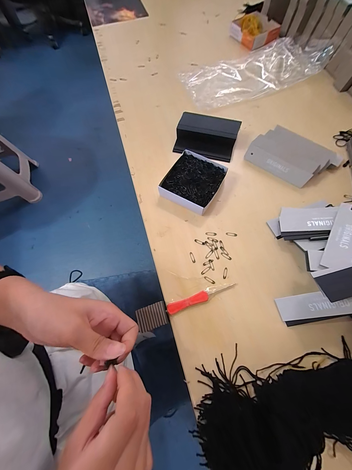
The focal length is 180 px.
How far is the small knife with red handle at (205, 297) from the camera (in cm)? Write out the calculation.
Edge pixels: (167, 310), (236, 283)
Actual size ≈ 11.5 cm
Size in the image = √((236 − 167)² + (310 − 283)²) = 74 px
Distance = focal length × actual size ÷ size in the image = 180 × 11.5 ÷ 74 = 28.0 cm
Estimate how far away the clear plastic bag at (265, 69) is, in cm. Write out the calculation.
Edge pixels: (190, 96), (333, 45)
Actual size ≈ 39.8 cm
Size in the image = √((333 − 190)² + (96 − 45)²) = 152 px
Distance = focal length × actual size ÷ size in the image = 180 × 39.8 ÷ 152 = 47.1 cm
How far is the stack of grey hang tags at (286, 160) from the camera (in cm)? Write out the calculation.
Edge pixels: (244, 156), (341, 160)
Actual size ≈ 19.5 cm
Size in the image = √((341 − 244)² + (160 − 156)²) = 97 px
Distance = focal length × actual size ÷ size in the image = 180 × 19.5 ÷ 97 = 36.2 cm
